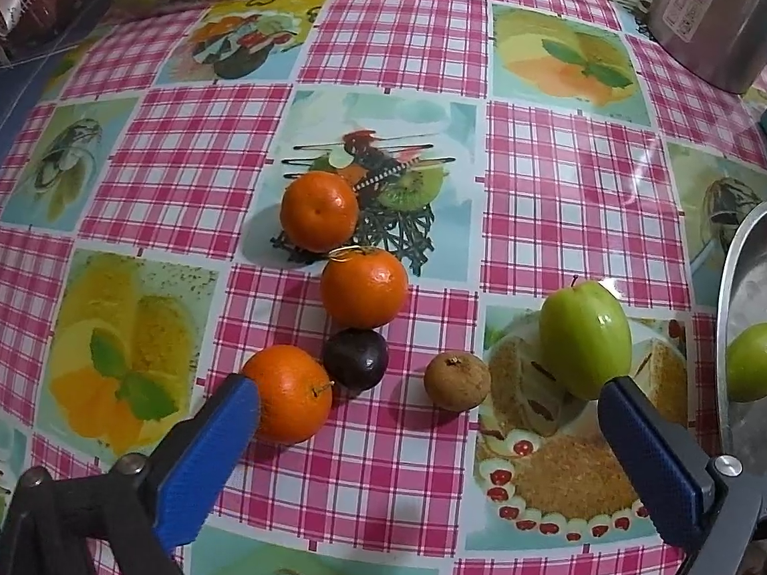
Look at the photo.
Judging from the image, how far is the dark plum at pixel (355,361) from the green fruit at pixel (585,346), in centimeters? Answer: 9
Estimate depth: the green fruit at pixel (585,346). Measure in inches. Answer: 6
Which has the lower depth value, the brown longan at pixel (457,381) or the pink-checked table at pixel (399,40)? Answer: brown longan
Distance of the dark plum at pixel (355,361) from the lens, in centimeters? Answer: 16
